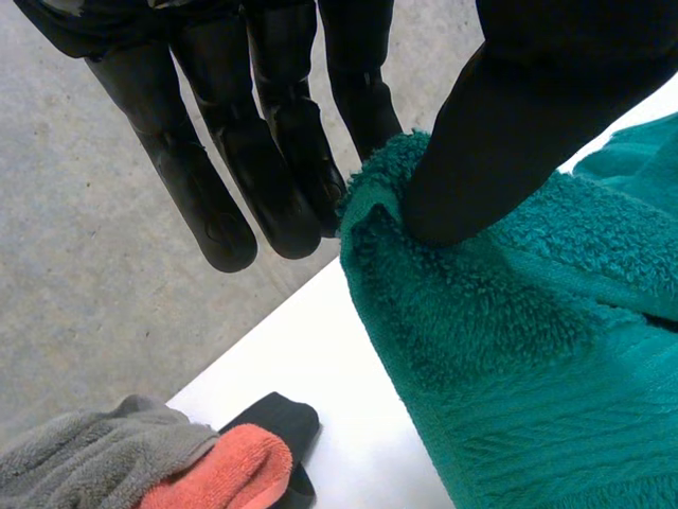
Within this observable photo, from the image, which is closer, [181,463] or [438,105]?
[181,463]

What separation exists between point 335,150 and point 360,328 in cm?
38.7

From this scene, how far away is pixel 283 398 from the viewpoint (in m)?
0.419

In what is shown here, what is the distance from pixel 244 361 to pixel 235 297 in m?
0.124

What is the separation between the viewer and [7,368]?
543 mm

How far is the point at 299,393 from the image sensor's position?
43.1 centimetres

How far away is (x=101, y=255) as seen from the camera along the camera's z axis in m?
0.585

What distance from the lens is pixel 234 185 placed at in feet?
2.171

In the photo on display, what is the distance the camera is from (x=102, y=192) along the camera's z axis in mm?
582

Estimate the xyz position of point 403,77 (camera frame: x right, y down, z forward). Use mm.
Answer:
(122, -349, 802)

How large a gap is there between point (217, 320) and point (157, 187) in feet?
0.736

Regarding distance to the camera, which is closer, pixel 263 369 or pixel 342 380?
pixel 342 380

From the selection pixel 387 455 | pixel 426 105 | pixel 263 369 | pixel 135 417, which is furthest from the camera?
pixel 426 105

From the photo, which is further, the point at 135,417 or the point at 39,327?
the point at 39,327

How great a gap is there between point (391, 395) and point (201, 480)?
0.516 feet

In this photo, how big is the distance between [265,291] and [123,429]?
1.233 ft

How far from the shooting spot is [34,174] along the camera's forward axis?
0.544 m

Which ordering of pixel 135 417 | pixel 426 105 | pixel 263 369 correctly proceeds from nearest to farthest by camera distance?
pixel 135 417, pixel 263 369, pixel 426 105

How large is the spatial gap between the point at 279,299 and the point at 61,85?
43.5 cm

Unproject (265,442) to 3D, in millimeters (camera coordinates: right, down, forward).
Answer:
(-54, 134, 300)

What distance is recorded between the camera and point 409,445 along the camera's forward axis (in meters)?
0.295

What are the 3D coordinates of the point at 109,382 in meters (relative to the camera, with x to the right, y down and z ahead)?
(-0.334, 0.180, 0.598)

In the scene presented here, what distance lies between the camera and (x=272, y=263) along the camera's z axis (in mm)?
702
